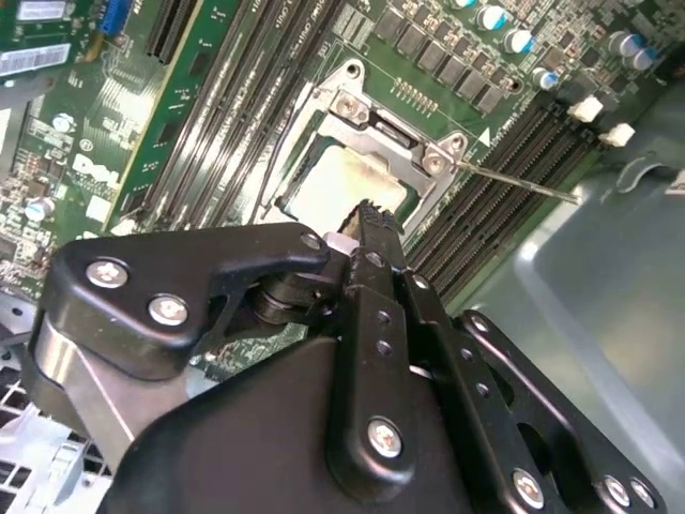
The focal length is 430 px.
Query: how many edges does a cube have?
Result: a cube has twelve edges.
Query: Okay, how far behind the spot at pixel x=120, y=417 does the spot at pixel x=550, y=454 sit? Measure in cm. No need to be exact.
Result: 3
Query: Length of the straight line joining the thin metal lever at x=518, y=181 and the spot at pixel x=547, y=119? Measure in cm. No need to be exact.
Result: 3
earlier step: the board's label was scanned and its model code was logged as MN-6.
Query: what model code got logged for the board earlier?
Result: MN-6
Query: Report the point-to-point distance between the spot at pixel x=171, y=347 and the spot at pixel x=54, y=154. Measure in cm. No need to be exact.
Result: 17
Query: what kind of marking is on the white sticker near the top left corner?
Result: it has a barcode-like row of thin dark lines.
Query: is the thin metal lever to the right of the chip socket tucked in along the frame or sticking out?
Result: sticking out
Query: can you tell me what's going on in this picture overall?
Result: a black robotic gripper is reaching over a green circuit board inside what looks like a computer or server. its fingers are near a square silver chip in a metal frame, with rows of long slots on both sides. there's a smooth grey surface over on the right.
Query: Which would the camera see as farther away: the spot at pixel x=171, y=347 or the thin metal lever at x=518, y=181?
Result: thin metal lever at x=518, y=181
